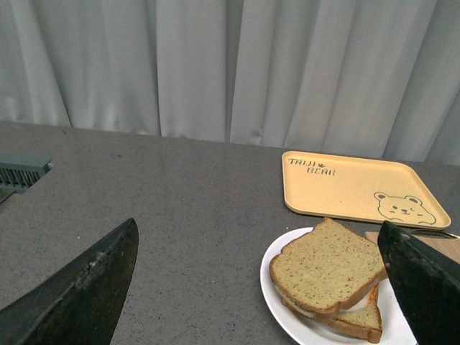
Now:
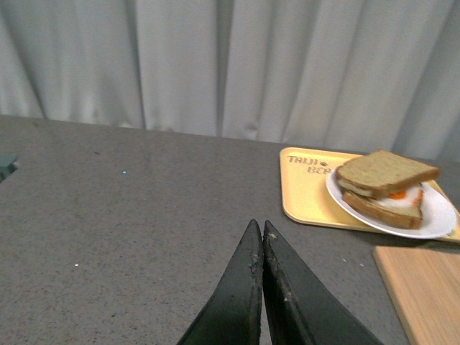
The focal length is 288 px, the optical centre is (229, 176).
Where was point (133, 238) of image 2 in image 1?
[155, 225]
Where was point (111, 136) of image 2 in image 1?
[131, 142]
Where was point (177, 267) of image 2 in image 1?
[194, 247]
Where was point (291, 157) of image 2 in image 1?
[292, 160]
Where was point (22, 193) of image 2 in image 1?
[58, 188]
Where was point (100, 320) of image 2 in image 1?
[131, 286]
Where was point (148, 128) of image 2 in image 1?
[163, 135]
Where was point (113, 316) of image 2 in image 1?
[142, 283]
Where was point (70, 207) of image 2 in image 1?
[99, 199]
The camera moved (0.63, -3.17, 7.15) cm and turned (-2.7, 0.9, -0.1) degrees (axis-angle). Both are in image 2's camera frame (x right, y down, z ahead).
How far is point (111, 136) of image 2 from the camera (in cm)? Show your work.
In image 1: (131, 142)
Lens distortion: small
Without the rotation = (131, 142) rotated by (2.7, -0.9, 0.1) degrees = (125, 128)
Disparity in x = 125 − 111 = 14 px
Pixels from centre = 125 − 229 = -104 px
Depth = (focal length × move right − pixels from centre × move ahead) ÷ disparity = (288 × 0.63 − (-104) × 7.15) ÷ 14 = (181.44 − (-743.6)) ÷ 14 = 925.04 ÷ 14 = 66.1 cm
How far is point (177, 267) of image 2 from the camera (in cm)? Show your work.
In image 1: (194, 247)
Lens distortion: small
Without the rotation = (194, 247) rotated by (2.7, -0.9, 0.1) degrees = (190, 233)
Disparity in y = 233 − 267 = -34 px
Pixels from centre = 233 − 176 = 57 px
Depth = (focal length × move down − pixels from centre × move ahead) ÷ disparity = (288 × (-3.17) − 57 × 7.15) ÷ (-34) = (-912.96 − 407.55) ÷ (-34) = -1320.51 ÷ (-34) = 38.8 cm
